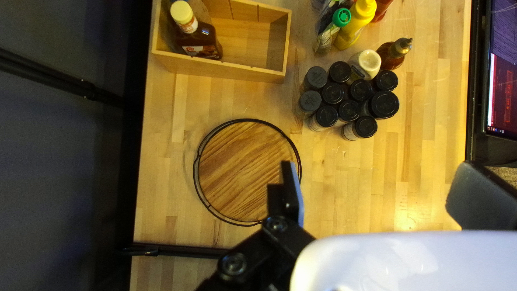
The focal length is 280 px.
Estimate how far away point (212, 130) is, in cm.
66.5
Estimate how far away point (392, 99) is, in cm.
54.7
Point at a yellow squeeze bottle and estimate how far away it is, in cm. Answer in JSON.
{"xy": [345, 36], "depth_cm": 61.3}
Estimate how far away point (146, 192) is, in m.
0.675
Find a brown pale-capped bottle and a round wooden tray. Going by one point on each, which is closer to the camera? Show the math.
Brown pale-capped bottle: pixel (392, 51), depth ~ 53.6 cm
Round wooden tray: pixel (245, 148), depth ~ 64.8 cm
Compare the depths: 53.6 < 64.8
Closer to the camera: brown pale-capped bottle
